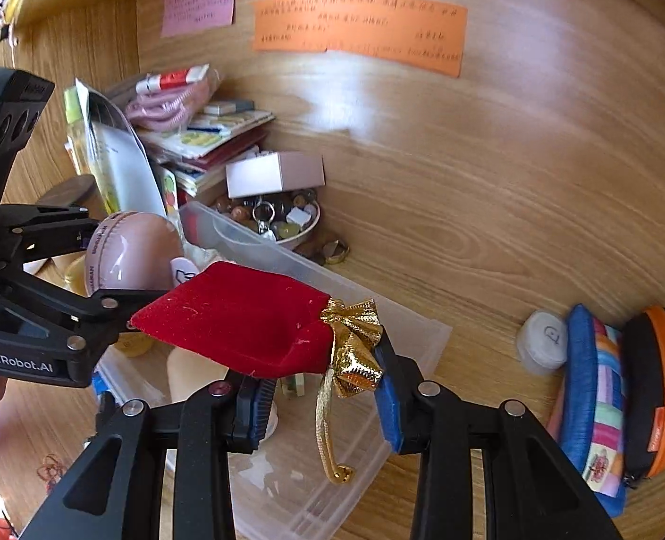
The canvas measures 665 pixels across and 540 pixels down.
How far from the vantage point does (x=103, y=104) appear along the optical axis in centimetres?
16.8

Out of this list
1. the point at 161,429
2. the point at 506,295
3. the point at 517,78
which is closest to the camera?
the point at 161,429

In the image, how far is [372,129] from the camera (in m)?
0.245

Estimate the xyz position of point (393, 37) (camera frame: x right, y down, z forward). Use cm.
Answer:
(5.2, -19.0, 17.9)

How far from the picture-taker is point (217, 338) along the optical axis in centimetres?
7.9

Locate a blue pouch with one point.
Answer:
(594, 397)

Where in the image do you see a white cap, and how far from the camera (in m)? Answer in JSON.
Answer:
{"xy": [542, 341], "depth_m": 0.226}

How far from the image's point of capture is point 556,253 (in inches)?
8.51

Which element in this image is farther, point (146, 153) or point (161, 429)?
point (146, 153)

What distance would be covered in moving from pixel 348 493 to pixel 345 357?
7.6cm

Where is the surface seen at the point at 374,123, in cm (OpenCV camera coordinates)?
(3.9, -13.3, 24.0)

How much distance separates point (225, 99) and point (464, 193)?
0.290 meters

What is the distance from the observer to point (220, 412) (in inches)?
2.74

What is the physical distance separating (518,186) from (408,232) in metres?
0.123

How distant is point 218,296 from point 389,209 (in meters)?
0.225

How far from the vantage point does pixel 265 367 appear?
77mm

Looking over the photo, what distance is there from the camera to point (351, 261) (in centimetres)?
33.1

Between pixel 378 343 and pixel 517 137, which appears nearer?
pixel 378 343

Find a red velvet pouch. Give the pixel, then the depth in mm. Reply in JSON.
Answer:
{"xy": [240, 331], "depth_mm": 85}

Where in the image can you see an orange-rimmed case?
(660, 388)

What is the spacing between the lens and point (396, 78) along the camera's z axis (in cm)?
20.4
